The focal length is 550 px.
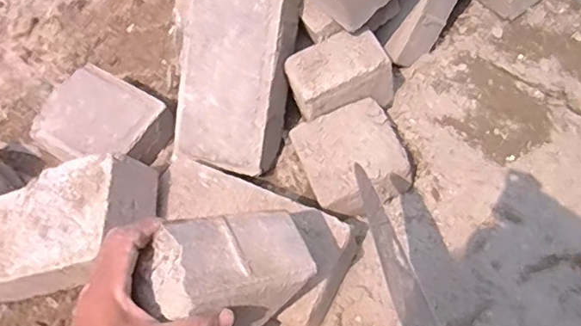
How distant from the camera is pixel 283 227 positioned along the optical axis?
1.486ft

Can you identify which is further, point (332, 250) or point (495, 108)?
point (495, 108)

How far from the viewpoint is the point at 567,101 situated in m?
0.593

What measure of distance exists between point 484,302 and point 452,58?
1.036 feet

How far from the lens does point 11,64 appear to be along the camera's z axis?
0.795 metres

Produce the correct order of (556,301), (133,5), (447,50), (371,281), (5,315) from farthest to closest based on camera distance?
(133,5) → (447,50) → (5,315) → (371,281) → (556,301)

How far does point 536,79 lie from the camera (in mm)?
612

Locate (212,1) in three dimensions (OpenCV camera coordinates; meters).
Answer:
(-0.078, -0.168, 0.593)

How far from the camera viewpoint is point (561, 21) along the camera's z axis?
0.651m

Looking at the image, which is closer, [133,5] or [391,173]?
[391,173]

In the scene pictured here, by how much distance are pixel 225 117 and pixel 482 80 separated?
1.014 feet

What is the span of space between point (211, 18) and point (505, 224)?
1.226 ft

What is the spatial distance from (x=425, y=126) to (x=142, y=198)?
0.316 m

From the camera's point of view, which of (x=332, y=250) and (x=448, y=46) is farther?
(x=448, y=46)

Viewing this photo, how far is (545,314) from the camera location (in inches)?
19.40

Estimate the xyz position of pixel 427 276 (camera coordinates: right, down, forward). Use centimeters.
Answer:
(13.8, 11.4, 53.9)

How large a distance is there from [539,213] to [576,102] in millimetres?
146

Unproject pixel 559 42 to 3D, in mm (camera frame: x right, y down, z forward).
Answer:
(331, -149, 640)

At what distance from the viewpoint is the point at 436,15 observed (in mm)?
650

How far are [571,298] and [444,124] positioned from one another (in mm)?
243

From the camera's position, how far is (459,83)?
0.657 metres

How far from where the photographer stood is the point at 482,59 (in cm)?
66.1

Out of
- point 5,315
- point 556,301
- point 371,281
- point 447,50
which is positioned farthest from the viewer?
point 447,50
